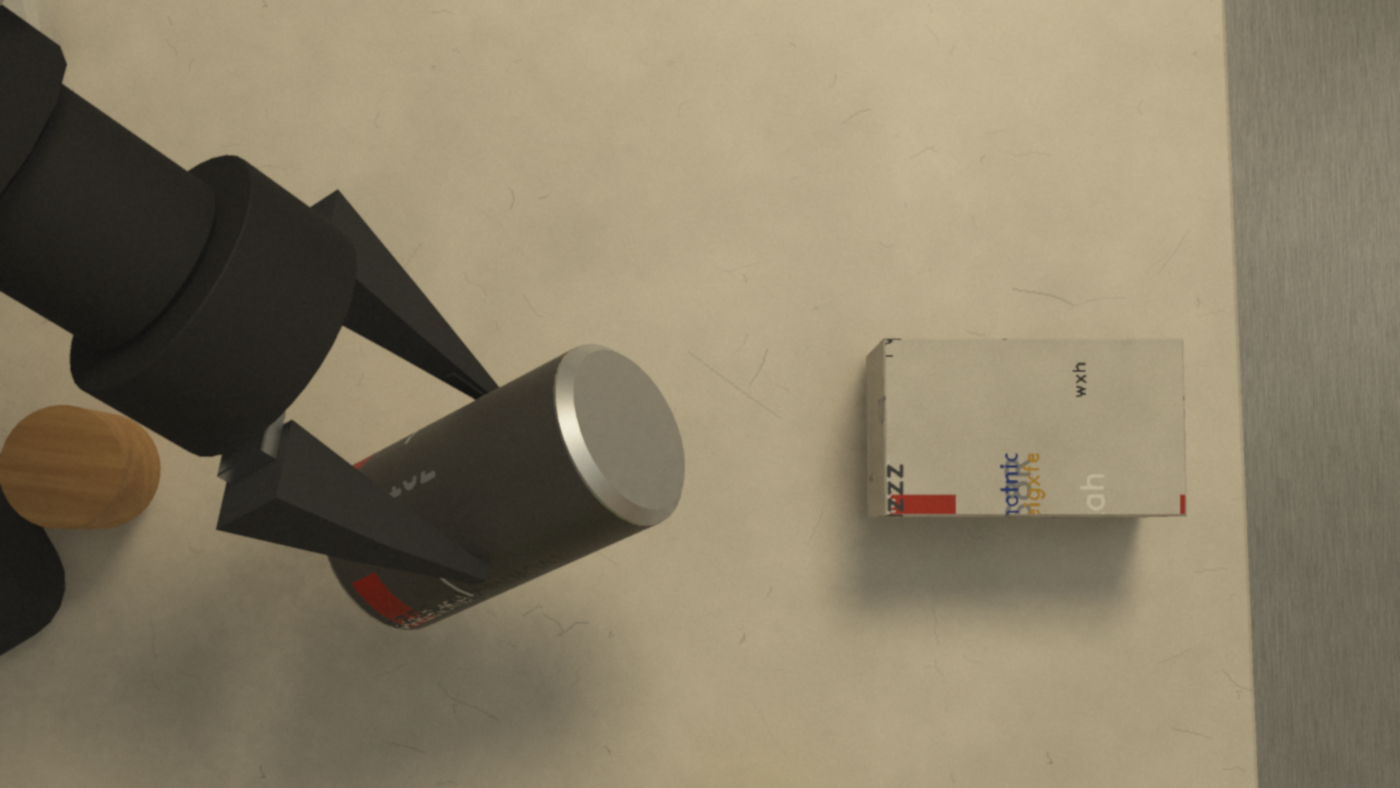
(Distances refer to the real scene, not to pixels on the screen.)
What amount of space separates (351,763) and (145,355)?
0.992ft

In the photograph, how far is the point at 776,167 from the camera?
0.760 metres

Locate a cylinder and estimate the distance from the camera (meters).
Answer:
(79, 468), 0.700 meters

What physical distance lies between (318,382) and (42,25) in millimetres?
193

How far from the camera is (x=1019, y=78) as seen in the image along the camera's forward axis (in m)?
0.764

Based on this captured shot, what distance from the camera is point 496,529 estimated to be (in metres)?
0.573

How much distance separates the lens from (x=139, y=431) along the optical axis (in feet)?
2.429

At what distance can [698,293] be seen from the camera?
75.6 centimetres

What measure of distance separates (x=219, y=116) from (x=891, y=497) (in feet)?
1.131

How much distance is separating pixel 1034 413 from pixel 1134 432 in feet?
0.132

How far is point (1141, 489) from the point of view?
2.219 ft

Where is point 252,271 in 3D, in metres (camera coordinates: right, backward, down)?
(-0.129, -0.492, -0.035)

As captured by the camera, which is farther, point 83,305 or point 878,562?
point 878,562

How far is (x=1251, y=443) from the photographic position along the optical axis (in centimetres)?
151.6

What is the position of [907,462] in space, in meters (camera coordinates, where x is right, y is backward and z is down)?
(0.082, -0.677, 0.027)

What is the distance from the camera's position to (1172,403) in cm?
67.9

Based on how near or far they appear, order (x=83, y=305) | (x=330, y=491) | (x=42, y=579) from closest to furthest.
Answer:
1. (x=83, y=305)
2. (x=330, y=491)
3. (x=42, y=579)

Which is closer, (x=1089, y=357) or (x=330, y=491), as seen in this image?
(x=330, y=491)
